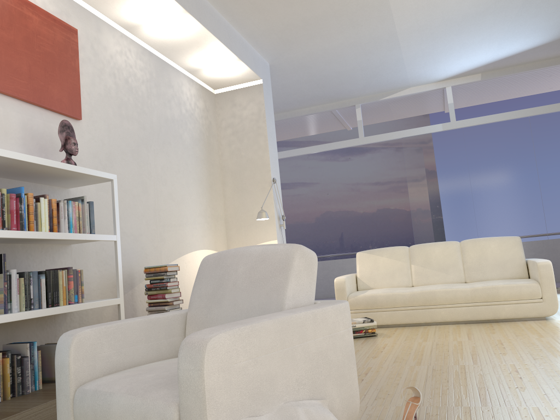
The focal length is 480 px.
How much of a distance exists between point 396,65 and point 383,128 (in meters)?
8.04

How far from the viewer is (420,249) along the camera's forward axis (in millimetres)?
5715

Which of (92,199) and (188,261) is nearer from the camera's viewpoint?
(92,199)

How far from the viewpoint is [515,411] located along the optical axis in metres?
2.20

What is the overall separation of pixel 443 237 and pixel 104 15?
19.7 feet

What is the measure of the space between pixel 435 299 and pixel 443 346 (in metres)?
1.17

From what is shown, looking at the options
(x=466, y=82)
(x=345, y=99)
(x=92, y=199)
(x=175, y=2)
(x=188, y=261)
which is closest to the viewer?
(x=92, y=199)

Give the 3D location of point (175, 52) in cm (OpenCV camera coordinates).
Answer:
(-118, -177, 544)

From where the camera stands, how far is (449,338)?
4.16 m

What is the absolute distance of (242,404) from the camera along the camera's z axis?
1.50m

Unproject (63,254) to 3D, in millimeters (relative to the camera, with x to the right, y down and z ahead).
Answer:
(-1654, 340, 3699)

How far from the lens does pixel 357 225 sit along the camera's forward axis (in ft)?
45.7

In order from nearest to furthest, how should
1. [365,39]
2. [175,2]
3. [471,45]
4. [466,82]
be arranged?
[175,2] < [365,39] < [471,45] < [466,82]

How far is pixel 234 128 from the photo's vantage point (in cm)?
654

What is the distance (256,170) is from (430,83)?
3780mm

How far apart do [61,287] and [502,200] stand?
22.4ft

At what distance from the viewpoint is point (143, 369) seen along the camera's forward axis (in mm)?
1952

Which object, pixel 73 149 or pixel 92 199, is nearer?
pixel 73 149

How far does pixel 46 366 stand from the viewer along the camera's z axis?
3.06 metres

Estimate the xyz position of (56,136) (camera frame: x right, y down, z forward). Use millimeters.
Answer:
(-1747, -574, 3784)

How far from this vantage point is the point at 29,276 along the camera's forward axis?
2.91m

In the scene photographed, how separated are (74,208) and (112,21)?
2.26 meters

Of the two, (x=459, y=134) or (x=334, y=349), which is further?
(x=459, y=134)
